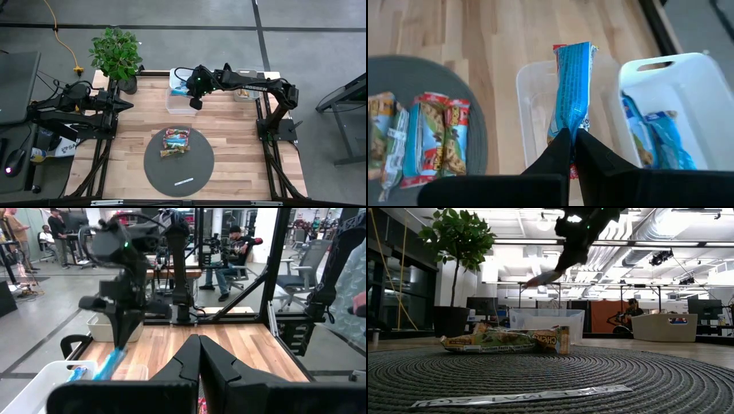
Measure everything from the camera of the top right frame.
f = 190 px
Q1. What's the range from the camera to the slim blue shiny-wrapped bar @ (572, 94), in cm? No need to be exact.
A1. The slim blue shiny-wrapped bar @ (572, 94) has a depth from the camera of 11 cm.

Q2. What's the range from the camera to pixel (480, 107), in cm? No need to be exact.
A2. Pixel (480, 107) has a depth from the camera of 31 cm.

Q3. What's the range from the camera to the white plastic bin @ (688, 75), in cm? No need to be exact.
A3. The white plastic bin @ (688, 75) has a depth from the camera of 28 cm.

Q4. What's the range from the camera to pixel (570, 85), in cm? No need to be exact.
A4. Pixel (570, 85) has a depth from the camera of 12 cm.

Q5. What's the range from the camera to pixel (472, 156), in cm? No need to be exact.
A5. Pixel (472, 156) has a depth from the camera of 28 cm.

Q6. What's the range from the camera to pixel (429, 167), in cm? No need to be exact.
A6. Pixel (429, 167) has a depth from the camera of 25 cm.

